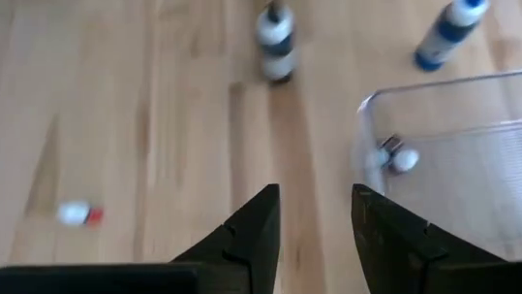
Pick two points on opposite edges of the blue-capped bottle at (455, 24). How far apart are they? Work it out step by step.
Actual size ≈ 3.2 cm
Edge pixels: (441, 12), (467, 34)
Apparent size = √((467 − 441)² + (34 − 12)²) = 34 px
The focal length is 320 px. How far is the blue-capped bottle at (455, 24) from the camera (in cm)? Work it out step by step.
Depth = focal length × actual size / apparent size = 320 × 3.2 / 34 = 30.1 cm
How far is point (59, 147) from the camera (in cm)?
33.9
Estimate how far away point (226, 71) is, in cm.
36.3
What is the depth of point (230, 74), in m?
0.36
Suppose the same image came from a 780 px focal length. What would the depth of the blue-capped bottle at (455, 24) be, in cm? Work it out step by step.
Depth = focal length × actual size / apparent size = 780 × 3.2 / 34 = 73.4 cm
